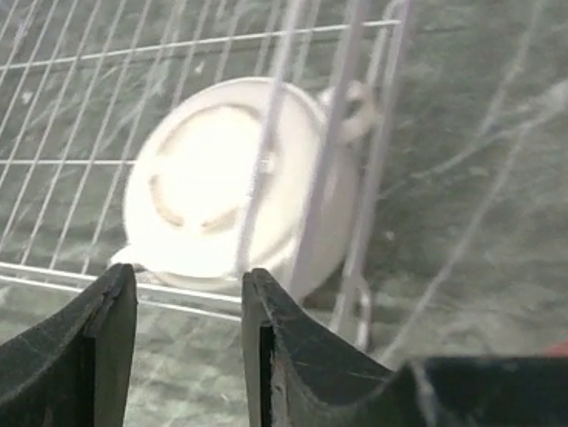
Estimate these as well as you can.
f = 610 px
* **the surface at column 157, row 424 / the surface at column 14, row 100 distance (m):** 0.329
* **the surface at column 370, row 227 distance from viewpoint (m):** 0.330
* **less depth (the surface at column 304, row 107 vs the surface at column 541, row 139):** surface at column 304, row 107
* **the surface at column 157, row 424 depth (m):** 0.335
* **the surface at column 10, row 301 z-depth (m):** 0.420
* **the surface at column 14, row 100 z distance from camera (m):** 0.513
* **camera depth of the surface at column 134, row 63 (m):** 0.464
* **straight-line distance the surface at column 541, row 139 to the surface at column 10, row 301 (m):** 0.356
